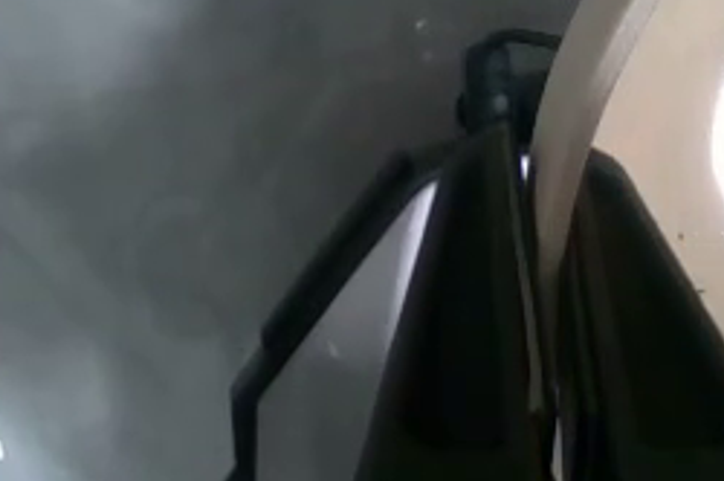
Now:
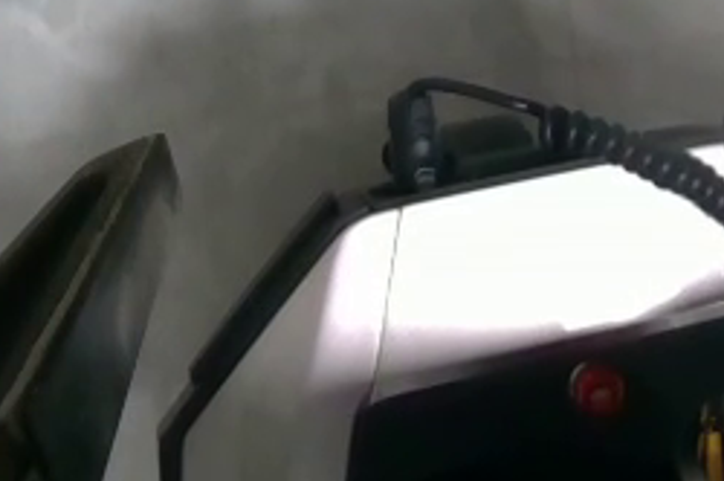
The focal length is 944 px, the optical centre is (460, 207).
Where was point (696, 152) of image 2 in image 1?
moved
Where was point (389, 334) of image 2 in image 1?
hidden
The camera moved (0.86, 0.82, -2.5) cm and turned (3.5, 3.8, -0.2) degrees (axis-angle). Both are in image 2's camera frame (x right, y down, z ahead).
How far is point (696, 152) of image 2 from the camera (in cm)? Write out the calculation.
Same point in image 1: it moved, so can't triangulate
Estimated depth ≈ 49.4 cm
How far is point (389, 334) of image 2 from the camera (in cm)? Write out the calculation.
Same point in image 1: hidden, so can't triangulate
Estimated depth ≈ 48.3 cm
